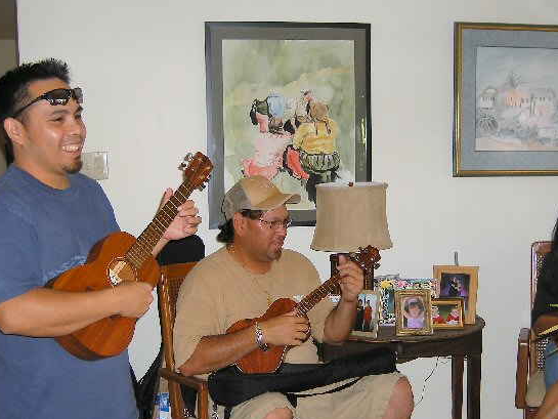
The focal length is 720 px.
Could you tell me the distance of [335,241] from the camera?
2.70m

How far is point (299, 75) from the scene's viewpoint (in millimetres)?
3068

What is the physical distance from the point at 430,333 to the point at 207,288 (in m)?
0.91

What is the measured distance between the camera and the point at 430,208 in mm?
3197

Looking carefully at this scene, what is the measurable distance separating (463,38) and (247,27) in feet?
3.10

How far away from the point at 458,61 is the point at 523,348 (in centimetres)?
126

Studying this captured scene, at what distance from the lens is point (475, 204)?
3.22 m

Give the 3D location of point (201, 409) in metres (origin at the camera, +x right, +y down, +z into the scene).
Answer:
(-0.26, 0.67, 2.41)

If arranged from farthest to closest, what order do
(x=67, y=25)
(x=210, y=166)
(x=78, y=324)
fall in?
(x=67, y=25) > (x=210, y=166) > (x=78, y=324)

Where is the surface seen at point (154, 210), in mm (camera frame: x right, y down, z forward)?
(-523, 5, 3059)

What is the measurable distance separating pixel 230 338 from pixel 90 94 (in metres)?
1.26

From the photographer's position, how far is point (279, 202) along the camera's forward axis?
8.19 ft

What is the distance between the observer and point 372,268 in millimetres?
2716

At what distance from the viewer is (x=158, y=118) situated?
3.03 m

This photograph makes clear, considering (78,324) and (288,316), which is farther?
(288,316)

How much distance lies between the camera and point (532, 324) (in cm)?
298

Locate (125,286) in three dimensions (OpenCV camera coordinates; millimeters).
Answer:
(-341, 171, 1616)

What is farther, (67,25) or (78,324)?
(67,25)

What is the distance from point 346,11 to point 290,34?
10.6 inches

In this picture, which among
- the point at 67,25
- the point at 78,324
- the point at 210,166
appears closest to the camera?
the point at 78,324

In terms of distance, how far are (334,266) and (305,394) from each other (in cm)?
66

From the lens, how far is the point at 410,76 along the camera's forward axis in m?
3.16

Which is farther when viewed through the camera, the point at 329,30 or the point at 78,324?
the point at 329,30
